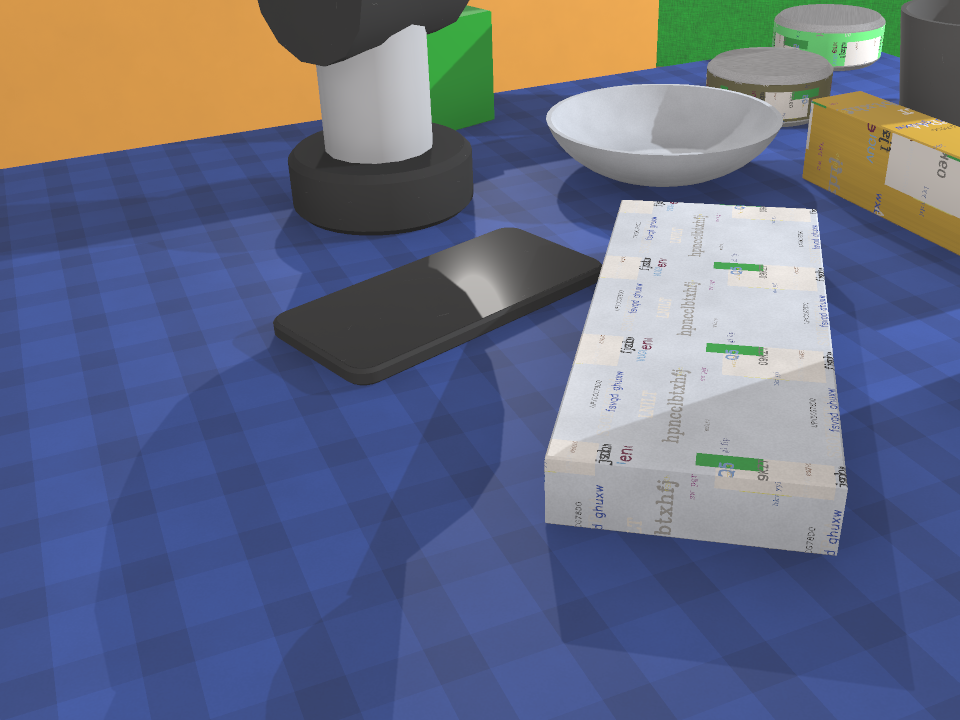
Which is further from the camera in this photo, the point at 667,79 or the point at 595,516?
the point at 667,79

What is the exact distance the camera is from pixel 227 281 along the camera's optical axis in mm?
553

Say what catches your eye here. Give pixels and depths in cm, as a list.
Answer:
- box (704, 384): 39.6 cm
- phone (434, 304): 50.4 cm

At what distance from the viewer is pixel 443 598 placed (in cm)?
34.3

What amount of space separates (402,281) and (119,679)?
0.256m

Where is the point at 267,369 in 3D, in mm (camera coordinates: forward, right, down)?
(474, -93, 4)

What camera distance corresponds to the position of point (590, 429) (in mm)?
373

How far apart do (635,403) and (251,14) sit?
796 mm

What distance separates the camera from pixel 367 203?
585mm

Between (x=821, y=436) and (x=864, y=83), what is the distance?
539 millimetres

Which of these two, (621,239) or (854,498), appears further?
(621,239)

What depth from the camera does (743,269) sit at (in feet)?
1.570

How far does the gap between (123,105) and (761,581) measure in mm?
875

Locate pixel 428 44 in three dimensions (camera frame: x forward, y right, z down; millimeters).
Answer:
(712, -34, -207)

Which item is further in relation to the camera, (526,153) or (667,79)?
(667,79)

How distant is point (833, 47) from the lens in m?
0.836

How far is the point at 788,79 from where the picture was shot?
2.351ft

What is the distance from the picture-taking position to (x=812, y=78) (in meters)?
0.720
